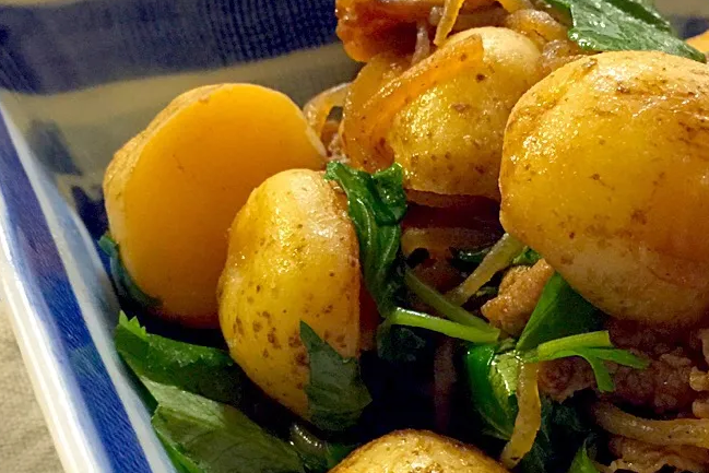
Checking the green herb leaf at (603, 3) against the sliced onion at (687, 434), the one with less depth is the sliced onion.
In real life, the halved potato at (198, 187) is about four centimetres long.
